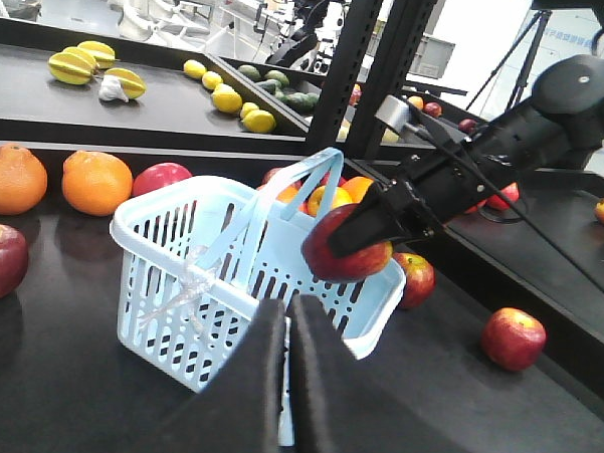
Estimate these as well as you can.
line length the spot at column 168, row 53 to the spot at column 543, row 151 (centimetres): 136.2
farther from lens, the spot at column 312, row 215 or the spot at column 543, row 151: spot at column 312, row 215
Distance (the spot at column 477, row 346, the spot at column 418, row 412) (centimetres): 19.9
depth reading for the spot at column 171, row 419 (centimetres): 6.9
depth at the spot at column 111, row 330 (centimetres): 53.1
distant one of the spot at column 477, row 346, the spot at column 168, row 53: spot at column 168, row 53
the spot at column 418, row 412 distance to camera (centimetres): 56.6
